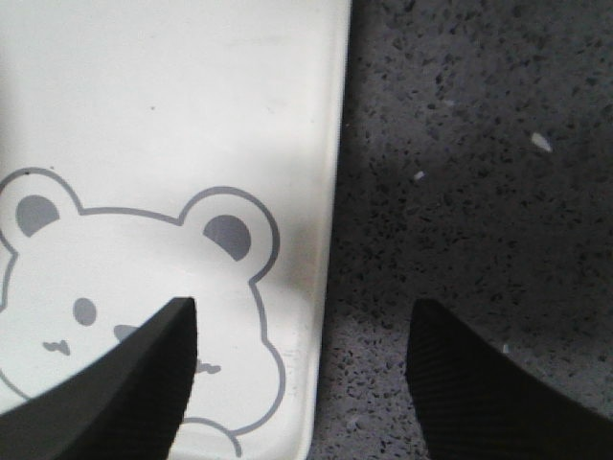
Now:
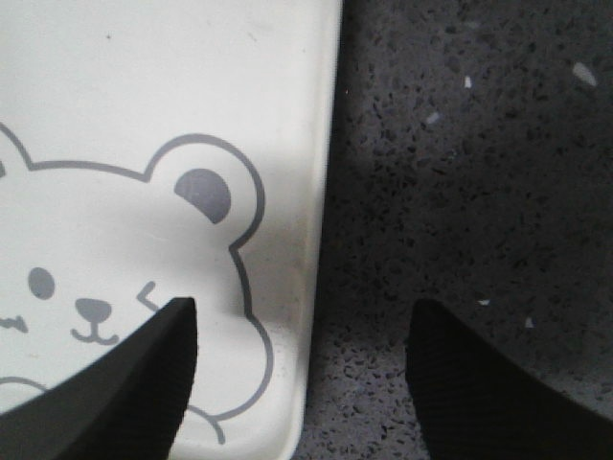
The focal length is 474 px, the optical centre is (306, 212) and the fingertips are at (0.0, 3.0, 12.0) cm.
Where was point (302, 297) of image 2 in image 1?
[310, 326]
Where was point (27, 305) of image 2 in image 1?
[71, 330]
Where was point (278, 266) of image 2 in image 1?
[290, 298]
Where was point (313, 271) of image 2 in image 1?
[321, 298]
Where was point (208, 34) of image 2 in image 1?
[235, 108]
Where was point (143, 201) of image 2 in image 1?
[176, 242]
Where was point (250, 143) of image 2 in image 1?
[267, 194]
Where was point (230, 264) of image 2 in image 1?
[249, 296]
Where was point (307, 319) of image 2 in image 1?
[316, 344]
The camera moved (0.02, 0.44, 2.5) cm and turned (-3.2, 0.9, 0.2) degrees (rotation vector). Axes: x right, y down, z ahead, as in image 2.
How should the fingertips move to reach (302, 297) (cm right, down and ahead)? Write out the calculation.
Match in image 1: (310, 326)
Lens distortion: small
Without the rotation = (310, 326) rotated by (3.2, -0.9, -0.2) degrees = (303, 298)
Shift in x = 303 − 302 = 1 px, too small to triangulate
Depth by eye ≈ 14.2 cm
Right of the camera = (x − centre x) × depth ÷ focal length = (302 − 306) × 14.2 ÷ 474 = -0.1 cm
Down from the camera = (y − centre y) × depth ÷ focal length = (297 − 212) × 14.2 ÷ 474 = 2.5 cm
From the fingertips = (right, down, depth) − fingertips = (-0.1, 2.5, 14.2) − (0.0, 3.0, 12.0) = (-0.1, -0.5, 2.2) cm
Between the fingers? no
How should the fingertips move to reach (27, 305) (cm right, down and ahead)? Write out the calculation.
Match in image 1: (71, 330)
Lens distortion: small
Without the rotation = (71, 330) rotated by (3.2, -0.9, -0.2) degrees = (65, 304)
Shift in x = 65 − 27 = 38 px
Pixels from centre = 65 − 306 = -241 px
Depth = (focal length × move right − pixels from centre × move ahead) ÷ shift = (474 × 0.02 − (-241) × 2.5) ÷ 38 = (9.48 − (-602.5)) ÷ 38 = 611.98 ÷ 38 = 16.1 cm
Right of the camera = (x − centre x) × depth ÷ focal length = (27 − 306) × 16.1 ÷ 474 = -9.5 cm
Down from the camera = (y − centre y) × depth ÷ focal length = (305 − 212) × 16.1 ÷ 474 = 3.2 cm
From the fingertips = (right, down, depth) − fingertips = (-9.5, 3.2, 16.1) − (0.0, 3.0, 12.0) = (-9.5, 0.2, 4.1) cm
Between the fingers? no
